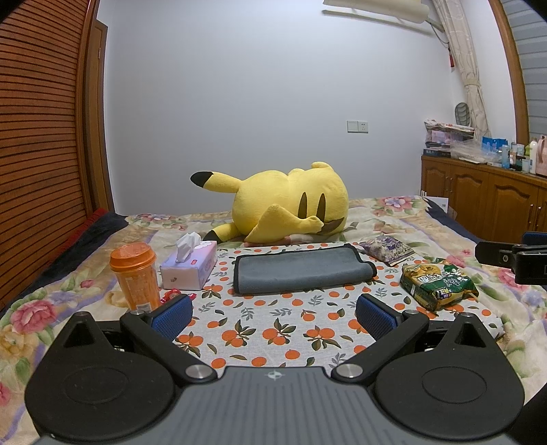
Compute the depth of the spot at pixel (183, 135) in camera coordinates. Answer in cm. roughly 173 centimeters
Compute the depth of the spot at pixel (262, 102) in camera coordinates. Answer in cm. roughly 171 centimeters
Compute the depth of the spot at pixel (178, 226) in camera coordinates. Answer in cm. roughly 100 centimeters
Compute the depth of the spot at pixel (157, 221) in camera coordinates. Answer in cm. roughly 101 centimeters
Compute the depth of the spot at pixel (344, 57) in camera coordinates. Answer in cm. roughly 162 centimeters
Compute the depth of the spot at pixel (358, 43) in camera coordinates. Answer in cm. roughly 159 centimeters
